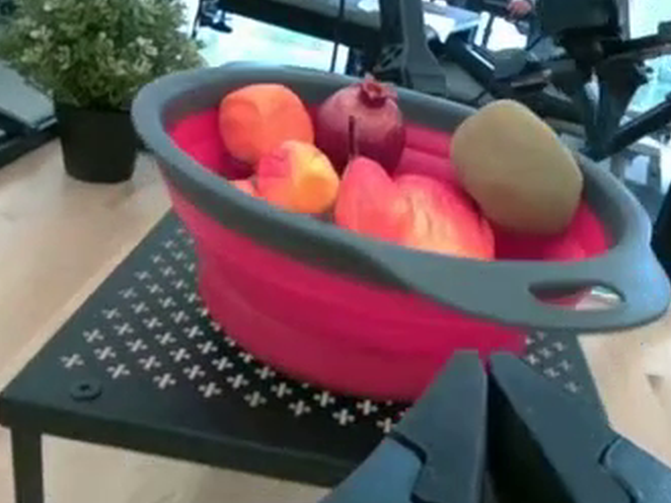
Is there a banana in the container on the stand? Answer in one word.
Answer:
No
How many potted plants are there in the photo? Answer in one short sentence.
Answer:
There is one potted plant.
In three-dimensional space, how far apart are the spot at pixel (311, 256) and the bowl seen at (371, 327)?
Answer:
3.5 cm
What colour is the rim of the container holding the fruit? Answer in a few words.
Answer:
The rim is grey.
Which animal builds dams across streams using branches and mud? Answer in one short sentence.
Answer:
Beavers build dams across streams using branches and mud.
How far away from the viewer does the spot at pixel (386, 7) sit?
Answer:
74.3 cm
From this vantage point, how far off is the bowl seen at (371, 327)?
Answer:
20.9 cm
